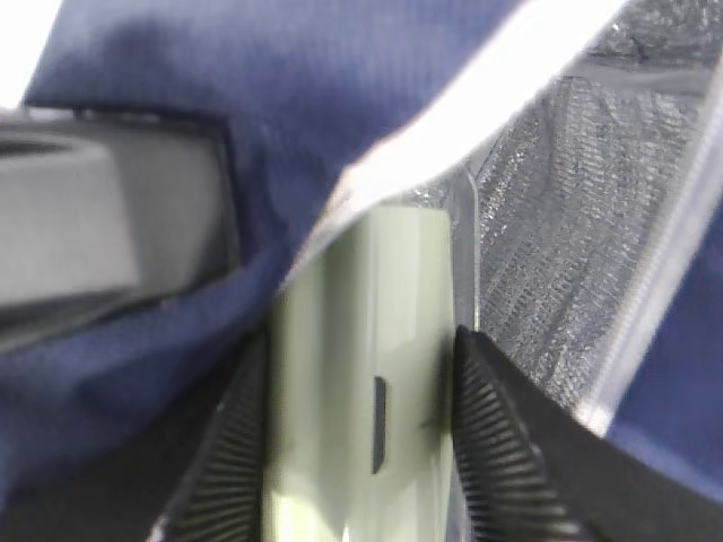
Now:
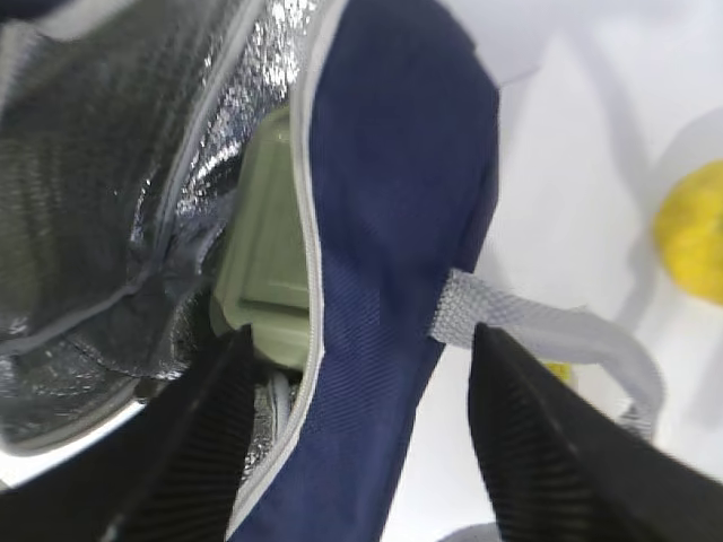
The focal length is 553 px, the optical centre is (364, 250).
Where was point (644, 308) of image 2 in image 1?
out of view
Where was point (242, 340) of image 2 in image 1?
on the gripper
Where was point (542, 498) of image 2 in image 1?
on the gripper
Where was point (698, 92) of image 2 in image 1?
out of view
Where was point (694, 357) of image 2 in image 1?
out of view
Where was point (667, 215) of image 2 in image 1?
out of view
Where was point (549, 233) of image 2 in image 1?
out of view
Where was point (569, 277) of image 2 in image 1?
out of view
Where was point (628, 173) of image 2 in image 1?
out of view
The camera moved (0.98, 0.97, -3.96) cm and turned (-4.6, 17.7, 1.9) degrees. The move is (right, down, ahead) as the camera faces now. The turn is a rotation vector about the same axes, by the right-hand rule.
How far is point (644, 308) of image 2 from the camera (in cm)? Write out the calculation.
Same point in image 1: out of view, so can't triangulate
Depth ≈ 33.1 cm
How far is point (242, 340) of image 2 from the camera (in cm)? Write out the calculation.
Same point in image 1: it moves with the camera, so can't triangulate
Depth ≈ 11.2 cm
